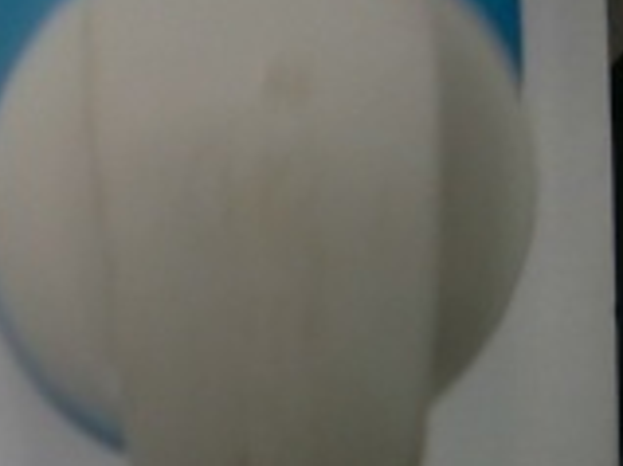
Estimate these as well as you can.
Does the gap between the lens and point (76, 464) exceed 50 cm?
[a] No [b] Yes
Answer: [a]
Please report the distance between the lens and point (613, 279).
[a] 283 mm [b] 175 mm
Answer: [a]
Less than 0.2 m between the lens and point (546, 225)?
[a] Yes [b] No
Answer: [b]
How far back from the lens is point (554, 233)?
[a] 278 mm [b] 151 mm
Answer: [a]
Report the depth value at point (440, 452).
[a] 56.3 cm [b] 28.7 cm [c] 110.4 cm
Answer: [b]
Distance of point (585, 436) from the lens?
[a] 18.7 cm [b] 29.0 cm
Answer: [b]
